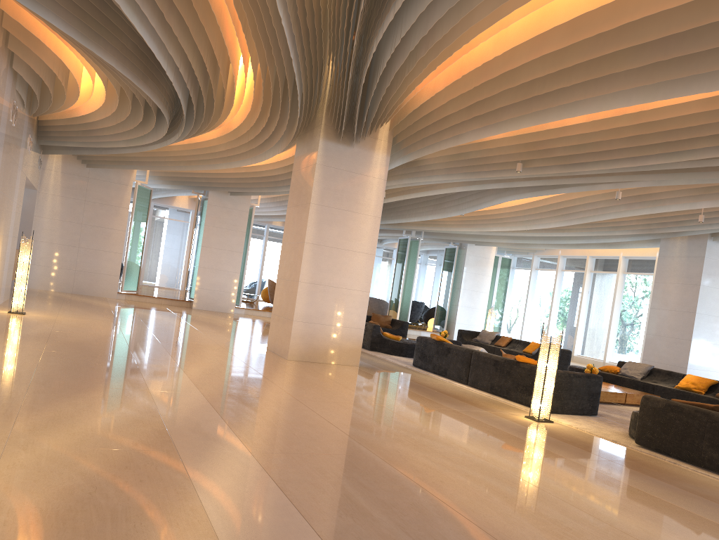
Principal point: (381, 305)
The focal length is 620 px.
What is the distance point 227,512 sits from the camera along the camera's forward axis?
325 centimetres

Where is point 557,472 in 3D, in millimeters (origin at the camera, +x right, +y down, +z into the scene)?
(1470, 1379, 5176)

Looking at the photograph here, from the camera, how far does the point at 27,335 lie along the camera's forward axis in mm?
8378

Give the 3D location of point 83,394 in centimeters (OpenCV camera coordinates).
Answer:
(-259, 77, 542)

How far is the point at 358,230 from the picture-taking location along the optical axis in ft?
33.4

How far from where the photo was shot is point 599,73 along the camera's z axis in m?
6.11

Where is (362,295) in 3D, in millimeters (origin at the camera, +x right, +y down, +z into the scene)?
(-305, -171, 10314)

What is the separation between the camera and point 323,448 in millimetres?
4797

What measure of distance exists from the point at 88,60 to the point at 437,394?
6882 mm

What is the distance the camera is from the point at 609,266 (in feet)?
64.9

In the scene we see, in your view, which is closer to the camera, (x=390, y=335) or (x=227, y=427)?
(x=227, y=427)

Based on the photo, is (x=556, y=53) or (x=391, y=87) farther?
(x=391, y=87)

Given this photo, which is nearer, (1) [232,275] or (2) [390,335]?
(2) [390,335]

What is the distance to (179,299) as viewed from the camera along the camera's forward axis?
18.6 meters

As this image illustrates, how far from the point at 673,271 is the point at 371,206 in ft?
26.9

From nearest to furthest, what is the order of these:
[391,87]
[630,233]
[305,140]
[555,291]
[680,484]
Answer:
[680,484], [391,87], [305,140], [630,233], [555,291]

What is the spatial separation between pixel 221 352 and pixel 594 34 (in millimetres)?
6676

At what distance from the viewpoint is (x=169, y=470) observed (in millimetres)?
3775

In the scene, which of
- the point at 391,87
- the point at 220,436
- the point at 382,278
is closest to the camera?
the point at 220,436

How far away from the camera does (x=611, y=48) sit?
5.72m

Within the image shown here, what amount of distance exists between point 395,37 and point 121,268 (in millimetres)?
15452

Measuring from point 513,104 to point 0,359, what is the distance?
20.9ft

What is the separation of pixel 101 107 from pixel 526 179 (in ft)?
27.5
